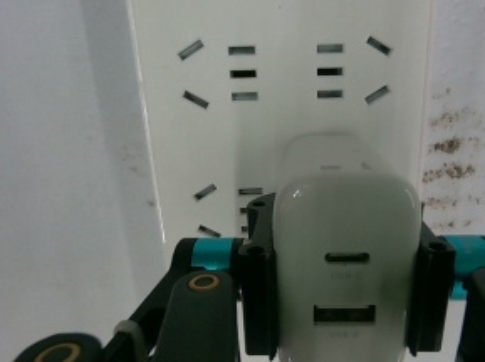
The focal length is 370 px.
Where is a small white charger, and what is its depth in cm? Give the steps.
Pixel: (346, 205)
Opposite edges: (277, 258), (413, 258)
Size in the image = 413 − 277 = 136 px
True size ≈ 2.9 cm
Depth = focal length × true size ÷ size in the image = 370 × 2.9 ÷ 136 = 7.9 cm
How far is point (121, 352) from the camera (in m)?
0.062
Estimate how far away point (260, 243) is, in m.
0.081
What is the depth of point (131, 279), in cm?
15.5
